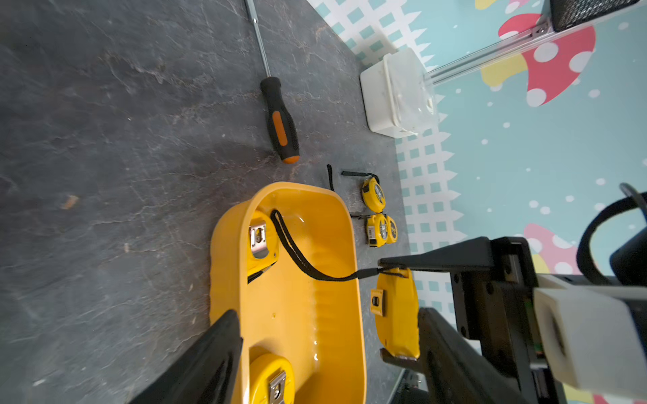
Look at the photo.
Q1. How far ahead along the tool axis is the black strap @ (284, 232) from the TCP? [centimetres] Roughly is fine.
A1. 14 cm.

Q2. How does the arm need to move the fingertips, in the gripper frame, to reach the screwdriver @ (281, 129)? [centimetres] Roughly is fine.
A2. 5 cm left, 3 cm up, 21 cm forward.

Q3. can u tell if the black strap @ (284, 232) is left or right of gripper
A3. Left.

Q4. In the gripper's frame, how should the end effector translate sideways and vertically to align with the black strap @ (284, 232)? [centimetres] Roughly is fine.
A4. 5 cm left, 5 cm down.

